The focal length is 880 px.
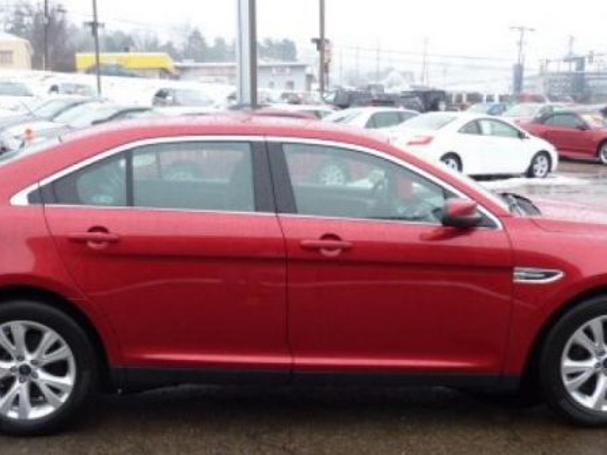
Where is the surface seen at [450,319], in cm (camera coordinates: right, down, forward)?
(72, 46, 438)

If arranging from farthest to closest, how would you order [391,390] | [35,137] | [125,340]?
[35,137] → [391,390] → [125,340]

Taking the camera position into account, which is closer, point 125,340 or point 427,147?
point 125,340

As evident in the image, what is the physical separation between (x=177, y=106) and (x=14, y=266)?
23662 millimetres

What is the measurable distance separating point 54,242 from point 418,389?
7.65ft

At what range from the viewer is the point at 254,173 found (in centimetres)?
439

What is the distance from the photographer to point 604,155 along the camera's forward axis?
2320 cm

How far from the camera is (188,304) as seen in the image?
167 inches

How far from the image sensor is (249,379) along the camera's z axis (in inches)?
171

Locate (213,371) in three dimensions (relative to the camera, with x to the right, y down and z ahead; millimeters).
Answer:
(-444, 713, 4301)

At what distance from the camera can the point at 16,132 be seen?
19435mm

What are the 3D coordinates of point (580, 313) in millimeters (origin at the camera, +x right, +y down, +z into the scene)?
(1383, 431, 4476)

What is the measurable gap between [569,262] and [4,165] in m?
2.89

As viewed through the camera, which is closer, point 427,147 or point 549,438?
point 549,438

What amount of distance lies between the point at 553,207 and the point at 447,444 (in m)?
1.59

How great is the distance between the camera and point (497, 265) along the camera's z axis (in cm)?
438

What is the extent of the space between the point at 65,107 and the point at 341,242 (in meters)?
19.8

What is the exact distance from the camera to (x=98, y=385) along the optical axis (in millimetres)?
4331

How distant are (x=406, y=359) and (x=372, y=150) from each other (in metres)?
1.07

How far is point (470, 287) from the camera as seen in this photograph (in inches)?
173

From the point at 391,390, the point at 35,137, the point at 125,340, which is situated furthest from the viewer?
the point at 35,137

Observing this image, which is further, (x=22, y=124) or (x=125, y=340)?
(x=22, y=124)

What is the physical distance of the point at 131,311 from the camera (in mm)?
4211
